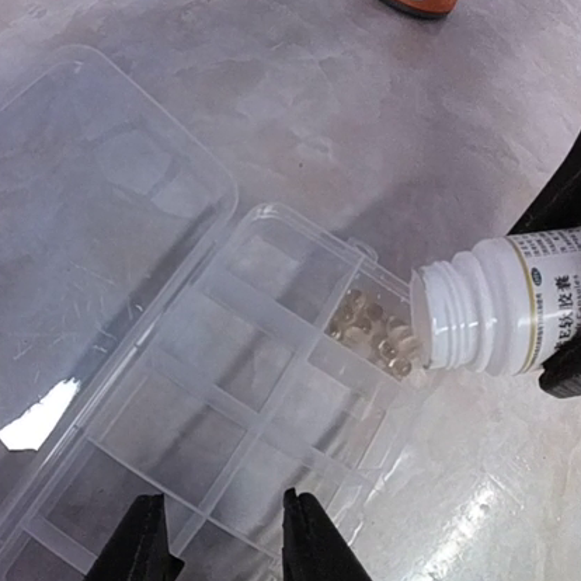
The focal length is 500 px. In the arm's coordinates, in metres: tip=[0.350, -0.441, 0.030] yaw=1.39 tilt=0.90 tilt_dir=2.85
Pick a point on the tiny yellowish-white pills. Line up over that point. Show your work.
Tiny yellowish-white pills: at (376, 331)
Where the gripper would land: (212, 509)
Offset right in the picture ≈ 0.048 m
Offset up in the picture ≈ 0.047 m
Picture right, in the arm's axes = (cos(yaw), sin(yaw)) = (cos(1.39), sin(1.39)) = (0.180, 0.984)
Picture up, in the arm's axes = (-sin(yaw), cos(yaw)) = (-0.984, 0.180)
Move = offset right × picture right + offset up × picture up = 0.048 × (0.180, 0.984) + 0.047 × (-0.984, 0.180) = (-0.038, 0.056) m
New position = tip + move = (0.350, -0.441) + (-0.038, 0.056) = (0.312, -0.385) m
Distance to move = √((-0.038)² + 0.056²) = 0.068 m
Lined up before the move (within 0.02 m)? 0.068 ≥ 0.02, so no
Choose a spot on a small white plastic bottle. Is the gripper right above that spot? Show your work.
Small white plastic bottle: at (519, 299)
Where the gripper would land: (212, 509)
Offset right in the picture ≈ 0.058 m
Offset up in the picture ≈ 0.038 m
Picture right, in the arm's axes = (cos(yaw), sin(yaw)) = (cos(1.39), sin(1.39)) = (0.180, 0.984)
Picture up, in the arm's axes = (-sin(yaw), cos(yaw)) = (-0.984, 0.180)
Move = offset right × picture right + offset up × picture up = 0.058 × (0.180, 0.984) + 0.038 × (-0.984, 0.180) = (-0.027, 0.064) m
New position = tip + move = (0.350, -0.441) + (-0.027, 0.064) = (0.323, -0.377) m
Distance to move = √((-0.027)² + 0.064²) = 0.069 m
Lined up (within 0.02 m)? 0.069 ≥ 0.02, so no
